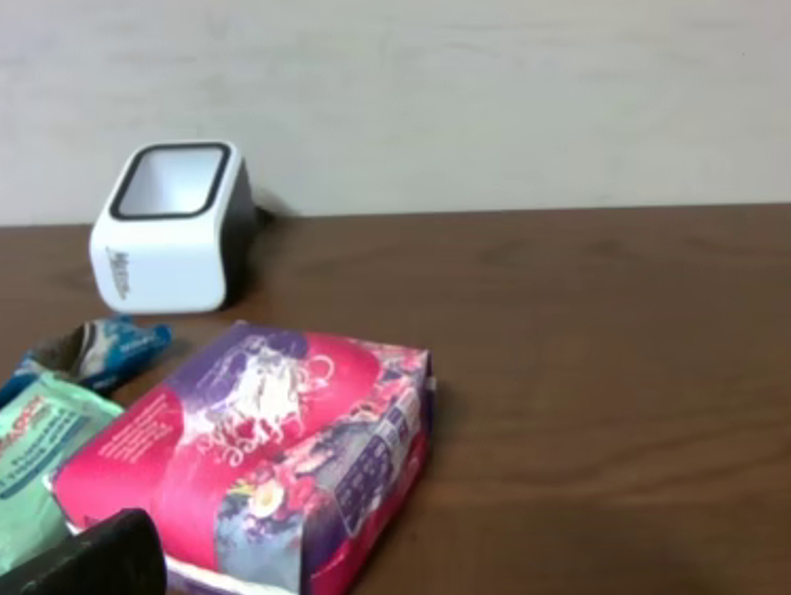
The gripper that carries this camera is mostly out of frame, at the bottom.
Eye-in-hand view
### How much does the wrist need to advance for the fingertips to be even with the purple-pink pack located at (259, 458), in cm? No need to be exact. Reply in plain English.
The forward distance from the fingertips along the gripper's axis to the purple-pink pack located at (259, 458) is 15 cm.

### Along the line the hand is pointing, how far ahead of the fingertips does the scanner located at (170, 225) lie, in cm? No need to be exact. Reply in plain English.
Along where the gripper points, the separation between its tips and the scanner located at (170, 225) is 36 cm.

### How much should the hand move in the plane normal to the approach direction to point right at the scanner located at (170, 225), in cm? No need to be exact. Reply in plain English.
The sideways and vertical offset from the gripper's axis to the scanner located at (170, 225) is 21 cm to the left and 6 cm down.

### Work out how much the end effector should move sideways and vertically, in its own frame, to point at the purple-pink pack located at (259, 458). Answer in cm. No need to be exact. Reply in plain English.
The sideways and vertical offset from the gripper's axis to the purple-pink pack located at (259, 458) is 9 cm to the left and 9 cm down.

